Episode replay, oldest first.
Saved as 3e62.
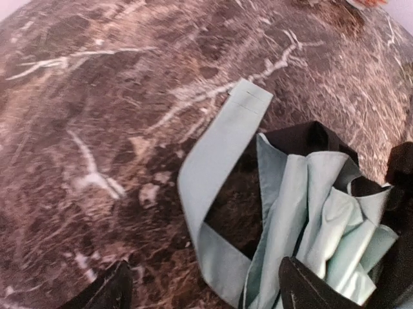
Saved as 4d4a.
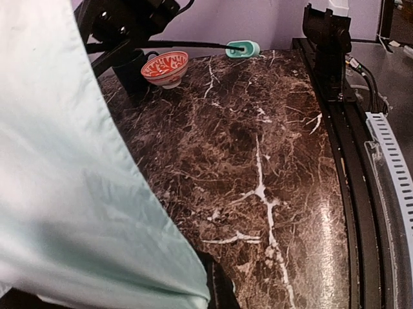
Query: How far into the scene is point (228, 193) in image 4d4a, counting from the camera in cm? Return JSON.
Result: {"result_cm": 29.6}
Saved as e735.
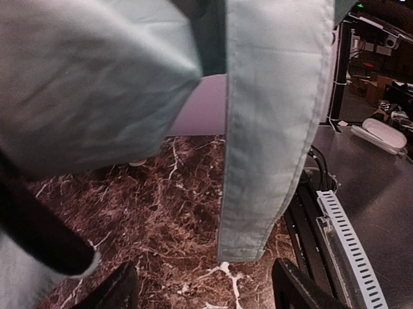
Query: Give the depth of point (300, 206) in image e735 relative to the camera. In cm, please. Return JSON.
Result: {"result_cm": 39.3}
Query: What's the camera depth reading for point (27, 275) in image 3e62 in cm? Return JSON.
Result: {"result_cm": 11.1}
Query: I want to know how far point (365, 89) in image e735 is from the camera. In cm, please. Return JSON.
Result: {"result_cm": 309.1}
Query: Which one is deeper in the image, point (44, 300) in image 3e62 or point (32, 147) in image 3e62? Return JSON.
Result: {"result": "point (32, 147) in image 3e62"}
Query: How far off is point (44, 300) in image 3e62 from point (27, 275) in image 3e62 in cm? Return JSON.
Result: {"result_cm": 2.3}
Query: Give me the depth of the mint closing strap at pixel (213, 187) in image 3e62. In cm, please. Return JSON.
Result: {"result_cm": 14.4}
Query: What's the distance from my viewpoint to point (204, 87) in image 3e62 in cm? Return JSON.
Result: {"result_cm": 17.4}
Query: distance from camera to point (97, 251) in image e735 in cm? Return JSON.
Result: {"result_cm": 32.1}
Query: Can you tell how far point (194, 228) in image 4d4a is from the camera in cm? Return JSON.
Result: {"result_cm": 27.5}
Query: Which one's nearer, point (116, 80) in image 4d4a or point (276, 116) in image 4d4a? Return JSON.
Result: {"result": "point (276, 116) in image 4d4a"}
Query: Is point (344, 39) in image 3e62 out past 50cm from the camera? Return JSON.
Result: {"result": false}
